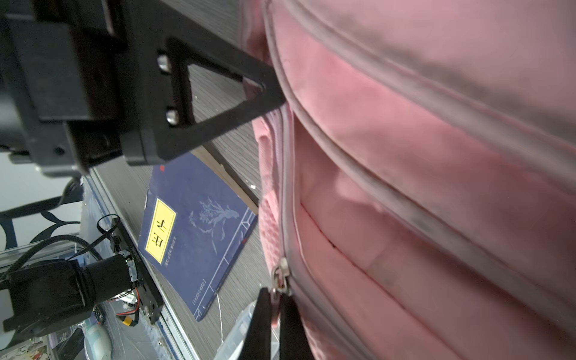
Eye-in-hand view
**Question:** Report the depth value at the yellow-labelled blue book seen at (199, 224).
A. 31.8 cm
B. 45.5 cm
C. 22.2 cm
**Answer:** C

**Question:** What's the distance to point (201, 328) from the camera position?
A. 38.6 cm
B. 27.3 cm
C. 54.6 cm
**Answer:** B

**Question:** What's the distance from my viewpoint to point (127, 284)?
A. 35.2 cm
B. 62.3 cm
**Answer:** A

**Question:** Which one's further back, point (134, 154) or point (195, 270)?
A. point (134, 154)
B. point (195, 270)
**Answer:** B

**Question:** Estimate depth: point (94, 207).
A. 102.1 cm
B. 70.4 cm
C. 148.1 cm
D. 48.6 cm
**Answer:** D

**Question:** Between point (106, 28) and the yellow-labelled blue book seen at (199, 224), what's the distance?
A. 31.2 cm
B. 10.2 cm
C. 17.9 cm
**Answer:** C

